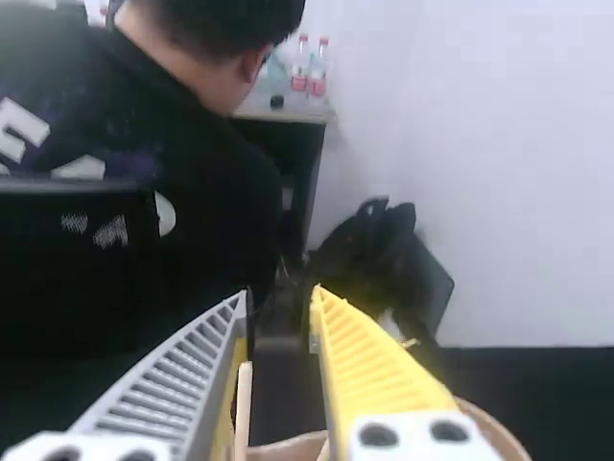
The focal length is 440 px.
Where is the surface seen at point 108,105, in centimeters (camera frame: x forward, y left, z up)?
(40.4, 17.3, 11.0)

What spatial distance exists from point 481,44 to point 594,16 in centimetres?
30.6

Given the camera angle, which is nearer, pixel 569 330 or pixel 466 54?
pixel 569 330

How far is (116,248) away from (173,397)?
1.150 feet

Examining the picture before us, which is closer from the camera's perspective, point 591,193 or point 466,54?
point 591,193

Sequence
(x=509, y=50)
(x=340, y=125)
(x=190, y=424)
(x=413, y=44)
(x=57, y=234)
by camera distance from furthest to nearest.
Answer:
(x=340, y=125)
(x=413, y=44)
(x=509, y=50)
(x=57, y=234)
(x=190, y=424)

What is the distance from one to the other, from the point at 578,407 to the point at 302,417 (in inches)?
11.18

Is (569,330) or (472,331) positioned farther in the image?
(472,331)

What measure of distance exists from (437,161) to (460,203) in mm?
154

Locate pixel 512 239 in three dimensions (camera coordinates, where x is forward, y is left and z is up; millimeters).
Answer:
(934, -461, -32)

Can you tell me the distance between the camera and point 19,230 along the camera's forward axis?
14.62 inches

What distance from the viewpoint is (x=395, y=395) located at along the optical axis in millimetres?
85

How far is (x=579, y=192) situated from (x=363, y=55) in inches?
33.72

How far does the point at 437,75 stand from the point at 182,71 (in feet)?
3.112

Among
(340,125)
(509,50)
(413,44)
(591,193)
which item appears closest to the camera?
(591,193)

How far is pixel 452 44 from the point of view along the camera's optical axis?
3.725 ft

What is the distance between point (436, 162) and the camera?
1.203 metres

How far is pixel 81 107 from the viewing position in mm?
396

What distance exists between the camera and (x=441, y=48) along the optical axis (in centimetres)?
117.8

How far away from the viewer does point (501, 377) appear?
462 mm

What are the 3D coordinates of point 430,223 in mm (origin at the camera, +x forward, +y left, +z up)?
(1234, -379, 3)

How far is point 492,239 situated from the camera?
3.253 feet

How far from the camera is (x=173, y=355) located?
0.096 meters
